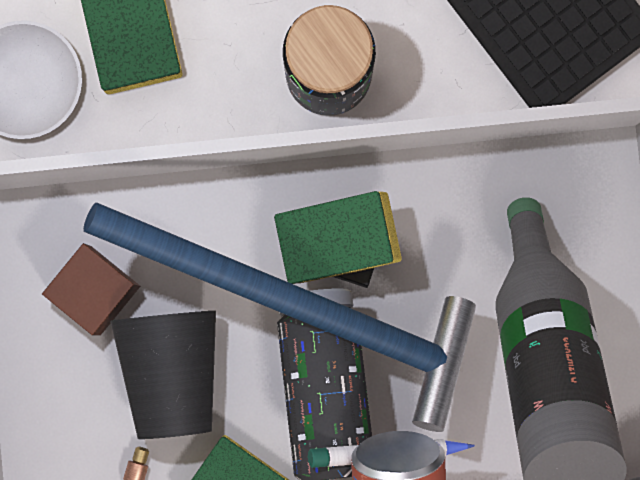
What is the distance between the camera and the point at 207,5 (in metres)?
1.525

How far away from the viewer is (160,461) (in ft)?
4.920

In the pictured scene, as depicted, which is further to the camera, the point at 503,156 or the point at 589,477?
the point at 503,156

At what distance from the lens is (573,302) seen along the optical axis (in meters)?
1.365

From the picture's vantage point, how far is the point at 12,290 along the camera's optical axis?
4.948ft

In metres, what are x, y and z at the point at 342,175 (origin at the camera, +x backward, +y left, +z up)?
(-1.513, -0.020, 0.056)

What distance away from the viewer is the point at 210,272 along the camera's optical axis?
1.344 metres

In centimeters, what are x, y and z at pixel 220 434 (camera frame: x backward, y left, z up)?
(-150.1, 8.6, -16.9)

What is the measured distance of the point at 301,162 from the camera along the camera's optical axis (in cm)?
151.4

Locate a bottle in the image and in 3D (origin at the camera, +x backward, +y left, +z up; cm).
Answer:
(554, 362), at (-131.0, -17.8, -9.3)

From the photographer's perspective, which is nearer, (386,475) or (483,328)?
(386,475)

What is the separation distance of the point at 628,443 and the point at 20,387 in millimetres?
530

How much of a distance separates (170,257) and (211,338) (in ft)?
0.447

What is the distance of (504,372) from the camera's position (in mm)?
1503

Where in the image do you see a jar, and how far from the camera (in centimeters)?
(329, 59), 138.4 centimeters

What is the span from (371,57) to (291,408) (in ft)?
0.957

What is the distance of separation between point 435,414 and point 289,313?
0.483 ft

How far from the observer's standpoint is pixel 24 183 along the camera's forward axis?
4.864ft

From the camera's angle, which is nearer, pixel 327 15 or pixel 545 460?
pixel 545 460
